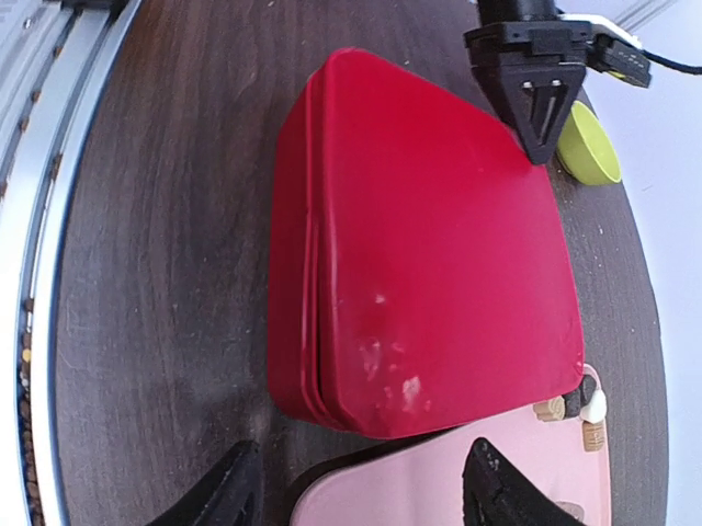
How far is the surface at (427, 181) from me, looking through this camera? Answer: Looking through the camera, the surface at (427, 181) is about 0.169m away.
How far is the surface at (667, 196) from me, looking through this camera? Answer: Looking through the camera, the surface at (667, 196) is about 0.473m away.
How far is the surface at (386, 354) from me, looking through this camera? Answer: Looking through the camera, the surface at (386, 354) is about 0.131m away.
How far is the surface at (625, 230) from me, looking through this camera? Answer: Looking through the camera, the surface at (625, 230) is about 0.466m away.
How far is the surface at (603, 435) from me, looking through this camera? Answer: Looking through the camera, the surface at (603, 435) is about 0.271m away.
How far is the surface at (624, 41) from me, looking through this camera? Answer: Looking through the camera, the surface at (624, 41) is about 0.186m away.
